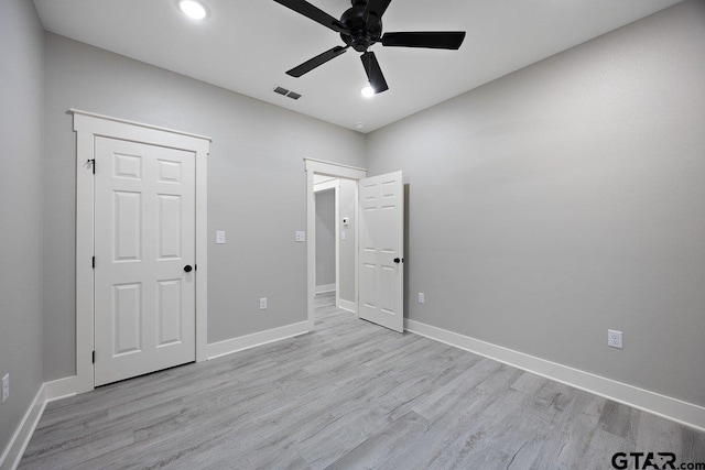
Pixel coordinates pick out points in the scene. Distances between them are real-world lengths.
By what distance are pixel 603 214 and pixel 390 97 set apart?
7.48 ft

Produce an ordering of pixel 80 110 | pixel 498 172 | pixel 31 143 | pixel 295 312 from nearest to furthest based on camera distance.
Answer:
pixel 31 143 → pixel 80 110 → pixel 498 172 → pixel 295 312

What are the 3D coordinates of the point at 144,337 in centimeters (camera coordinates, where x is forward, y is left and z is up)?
(251, 184, -91)

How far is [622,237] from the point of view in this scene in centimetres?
214

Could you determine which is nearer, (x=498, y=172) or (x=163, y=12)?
(x=163, y=12)

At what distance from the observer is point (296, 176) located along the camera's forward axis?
351 cm

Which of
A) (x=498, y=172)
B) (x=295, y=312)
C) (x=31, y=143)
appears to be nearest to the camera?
(x=31, y=143)

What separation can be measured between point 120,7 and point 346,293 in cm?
403

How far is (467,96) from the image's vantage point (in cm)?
309

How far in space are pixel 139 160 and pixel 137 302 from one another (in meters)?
1.24

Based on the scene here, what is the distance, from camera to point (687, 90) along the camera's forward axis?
190cm

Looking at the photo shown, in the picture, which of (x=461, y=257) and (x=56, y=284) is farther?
(x=461, y=257)

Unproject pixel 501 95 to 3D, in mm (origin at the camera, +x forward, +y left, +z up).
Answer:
(2811, -1480, 1387)

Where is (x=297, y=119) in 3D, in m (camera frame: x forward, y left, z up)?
(3.54, 0.68, 1.44)

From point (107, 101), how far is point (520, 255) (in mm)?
3880

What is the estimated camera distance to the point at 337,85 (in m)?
2.90

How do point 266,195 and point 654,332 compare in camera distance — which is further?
point 266,195

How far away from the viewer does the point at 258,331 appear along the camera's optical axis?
318 cm

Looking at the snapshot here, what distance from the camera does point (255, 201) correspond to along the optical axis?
3178 millimetres

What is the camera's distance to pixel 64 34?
2.19 meters

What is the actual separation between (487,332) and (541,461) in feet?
4.64

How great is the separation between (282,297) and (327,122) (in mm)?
2373

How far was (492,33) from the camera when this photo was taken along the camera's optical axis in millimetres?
2182
